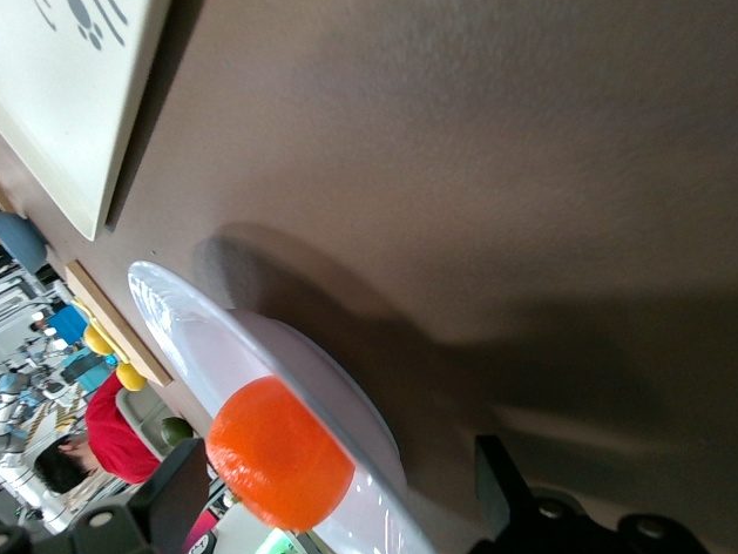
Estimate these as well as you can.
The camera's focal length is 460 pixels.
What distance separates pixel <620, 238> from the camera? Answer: Depth: 7.8 cm.
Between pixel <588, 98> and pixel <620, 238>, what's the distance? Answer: approx 2.5 cm
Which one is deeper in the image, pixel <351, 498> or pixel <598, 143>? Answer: Pixel <351, 498> is more distant.
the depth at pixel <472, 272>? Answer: Depth: 10.8 cm.
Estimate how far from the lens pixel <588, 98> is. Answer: It's 6.8 cm away.
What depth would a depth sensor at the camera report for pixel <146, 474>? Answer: Estimated at 170.6 cm.
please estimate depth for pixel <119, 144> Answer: Somewhere near 20.1 cm.
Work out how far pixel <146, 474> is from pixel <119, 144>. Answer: I'd say 185.7 cm.
